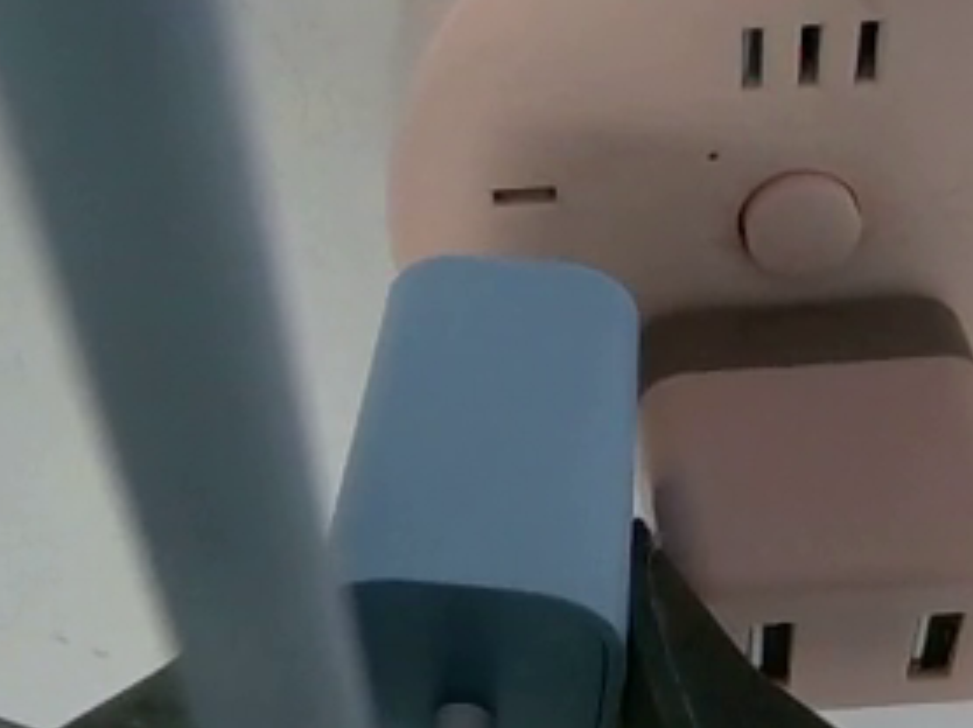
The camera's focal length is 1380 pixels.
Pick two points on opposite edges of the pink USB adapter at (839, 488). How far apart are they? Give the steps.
True size: about 4.8 cm
Edges: (826, 307), (855, 705)
Size in pixels = sqrt((855 - 826)^2 + (705 - 307)^2) = 399 px
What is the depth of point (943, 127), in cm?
15.5
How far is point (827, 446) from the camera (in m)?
0.15
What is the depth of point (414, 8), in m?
0.17
